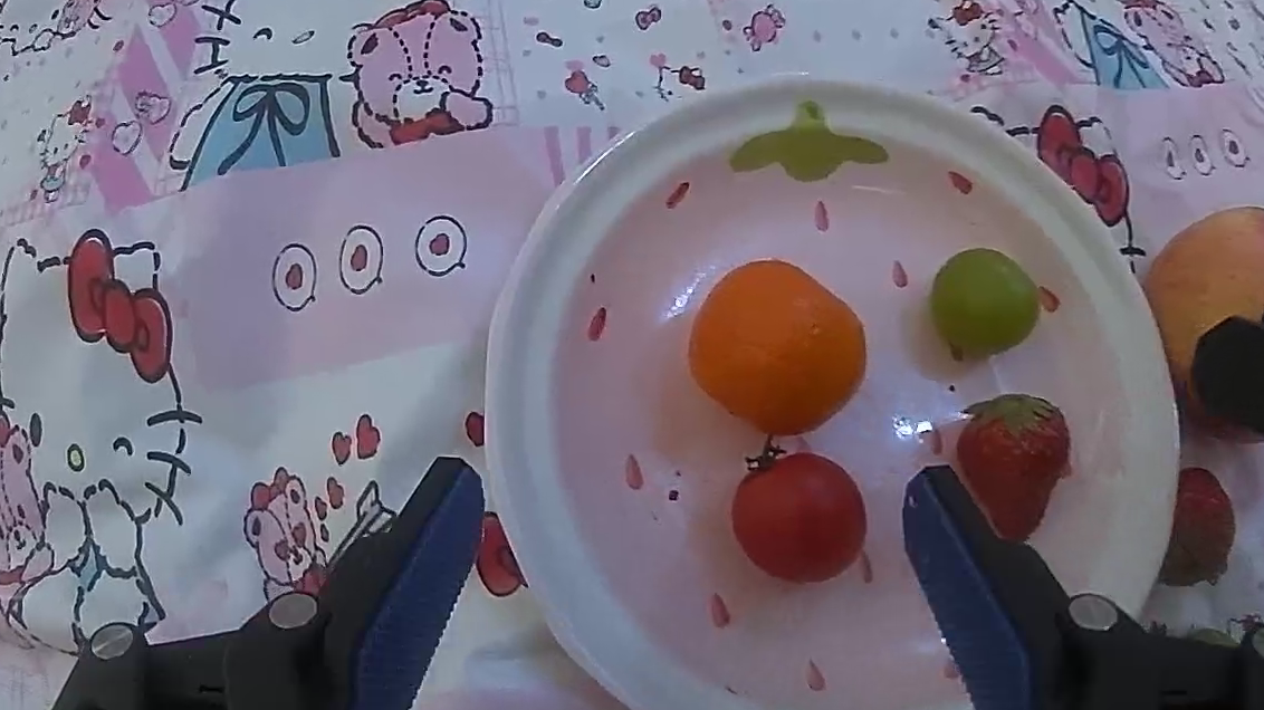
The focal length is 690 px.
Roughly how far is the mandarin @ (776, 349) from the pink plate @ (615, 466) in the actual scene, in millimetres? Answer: 51 mm
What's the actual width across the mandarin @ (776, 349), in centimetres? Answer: 4.2 cm
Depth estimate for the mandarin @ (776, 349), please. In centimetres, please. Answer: 15.5 cm
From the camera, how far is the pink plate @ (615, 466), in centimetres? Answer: 16.9 cm
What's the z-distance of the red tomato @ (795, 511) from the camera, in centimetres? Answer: 15.1 cm
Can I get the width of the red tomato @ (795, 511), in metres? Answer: 0.031 m
